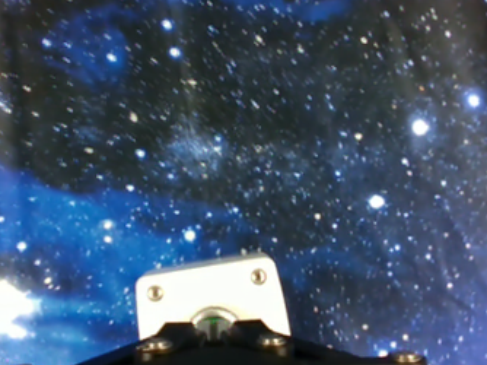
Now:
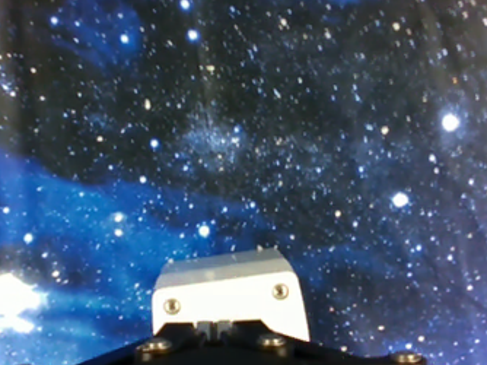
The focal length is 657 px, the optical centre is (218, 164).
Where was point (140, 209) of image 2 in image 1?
[128, 216]
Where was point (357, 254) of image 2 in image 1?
[339, 255]
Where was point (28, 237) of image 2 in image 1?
[22, 245]
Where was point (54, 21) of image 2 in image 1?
[46, 43]
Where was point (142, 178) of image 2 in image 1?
[129, 187]
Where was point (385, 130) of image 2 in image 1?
[359, 136]
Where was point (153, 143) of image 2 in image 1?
[140, 153]
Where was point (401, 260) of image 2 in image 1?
[381, 260]
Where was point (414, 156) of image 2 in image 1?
[388, 160]
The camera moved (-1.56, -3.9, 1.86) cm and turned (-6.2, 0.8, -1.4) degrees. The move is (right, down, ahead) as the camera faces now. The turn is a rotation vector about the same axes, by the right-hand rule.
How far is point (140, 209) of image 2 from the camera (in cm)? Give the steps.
In image 1: (128, 216)
Lens distortion: small
With the camera's turn undone = (128, 216) rotated by (6.2, -0.8, 1.4) degrees = (118, 143)
Disparity in y = 143 - 209 = -66 px
Pixels from centre = 143 - 164 = -21 px
Depth = (focal length * move down - pixels from centre * move ahead) / disparity = (657 * (-3.9) - (-21) * 1.86) / (-66) = (-2562.3 - (-39.06)) / (-66) = -2523.24 / (-66) = 38.2 cm
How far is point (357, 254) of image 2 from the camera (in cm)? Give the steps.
In image 1: (339, 255)
Lens distortion: small
With the camera's turn undone = (339, 255) rotated by (6.2, -0.8, 1.4) degrees = (327, 186)
Disparity in y = 186 - 254 = -68 px
Pixels from centre = 186 - 164 = 22 px
Depth = (focal length * move down - pixels from centre * move ahead) / disparity = (657 * (-3.9) - 22 * 1.86) / (-68) = (-2562.3 - 40.92) / (-68) = -2603.22 / (-68) = 38.3 cm
